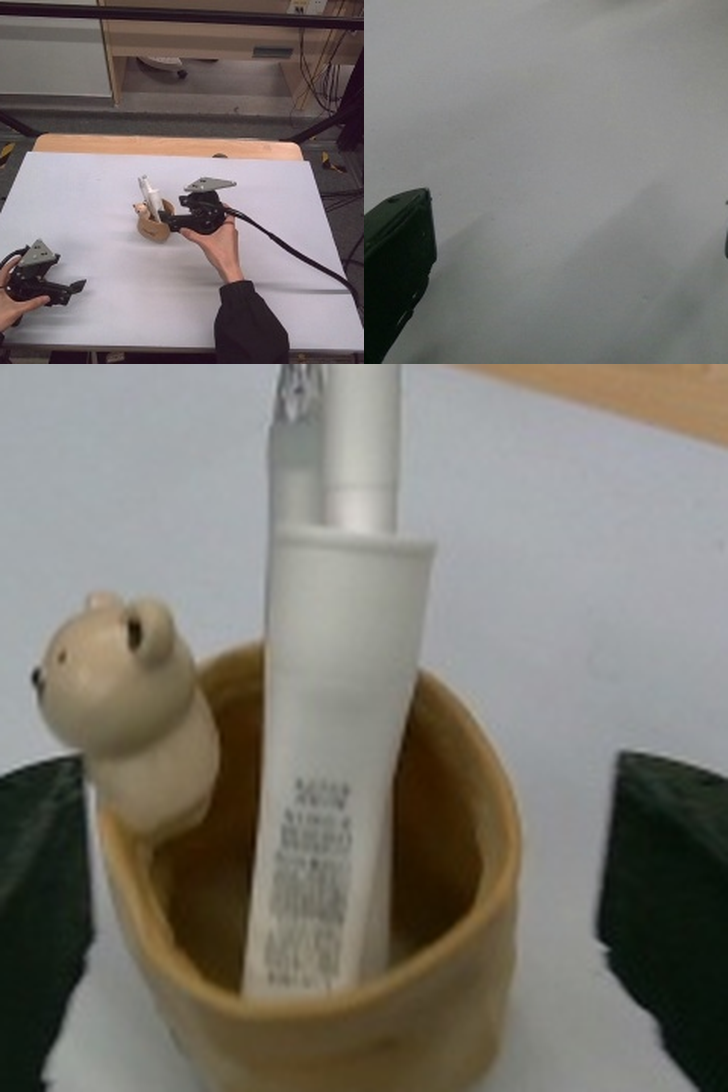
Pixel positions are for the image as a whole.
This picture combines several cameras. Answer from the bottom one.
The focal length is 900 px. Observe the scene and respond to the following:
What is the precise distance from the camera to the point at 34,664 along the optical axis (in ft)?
0.945

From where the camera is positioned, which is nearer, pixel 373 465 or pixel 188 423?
pixel 373 465

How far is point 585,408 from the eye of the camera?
356 mm

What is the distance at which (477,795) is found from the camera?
0.152 m

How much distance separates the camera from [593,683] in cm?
26.2

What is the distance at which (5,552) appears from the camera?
1.083 ft

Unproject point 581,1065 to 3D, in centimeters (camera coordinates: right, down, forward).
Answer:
(4.5, 7.1, 19.1)

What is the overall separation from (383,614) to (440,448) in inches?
8.76

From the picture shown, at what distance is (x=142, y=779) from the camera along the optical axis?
0.478 feet

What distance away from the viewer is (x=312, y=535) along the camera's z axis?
141mm

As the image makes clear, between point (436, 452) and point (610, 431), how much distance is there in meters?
0.063

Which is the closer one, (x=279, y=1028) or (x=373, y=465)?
(x=279, y=1028)

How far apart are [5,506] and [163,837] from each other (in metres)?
0.251

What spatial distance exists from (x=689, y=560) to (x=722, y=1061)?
23.6 centimetres

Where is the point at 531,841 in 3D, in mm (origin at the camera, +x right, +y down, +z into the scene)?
(41, 29, 229)

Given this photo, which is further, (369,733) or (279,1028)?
(369,733)

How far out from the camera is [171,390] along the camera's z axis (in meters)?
0.398
